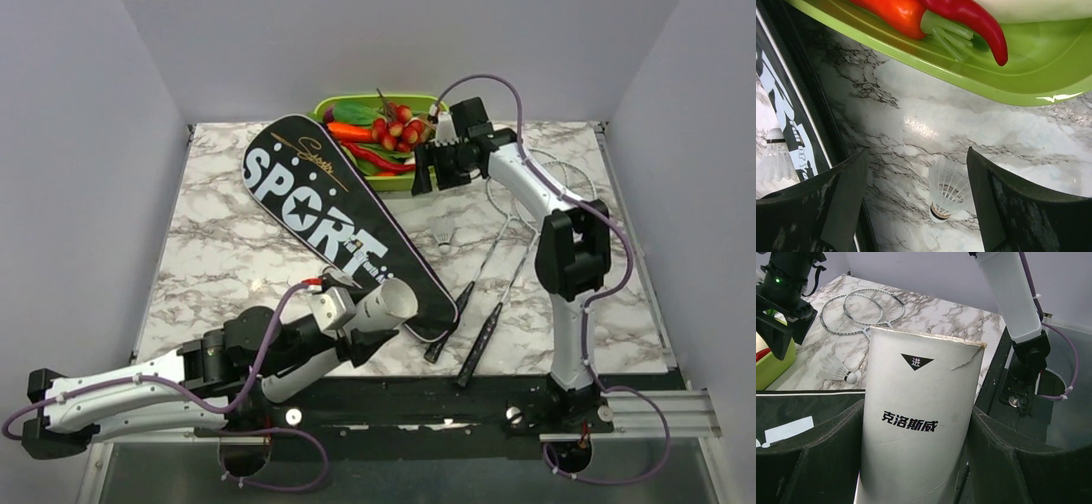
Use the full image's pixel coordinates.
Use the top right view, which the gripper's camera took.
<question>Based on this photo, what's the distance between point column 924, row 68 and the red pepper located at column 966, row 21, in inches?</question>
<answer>That's roughly 1.9 in.</answer>
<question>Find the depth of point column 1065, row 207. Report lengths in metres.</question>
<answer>It's 0.045 m away.</answer>
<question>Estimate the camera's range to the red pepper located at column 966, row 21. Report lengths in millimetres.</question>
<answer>Depth: 149 mm.</answer>
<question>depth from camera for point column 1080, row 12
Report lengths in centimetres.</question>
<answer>Depth: 12.2 cm.</answer>
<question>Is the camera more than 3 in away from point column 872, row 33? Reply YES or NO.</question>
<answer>YES</answer>
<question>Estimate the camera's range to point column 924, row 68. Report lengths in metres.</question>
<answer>About 0.149 m from the camera.</answer>
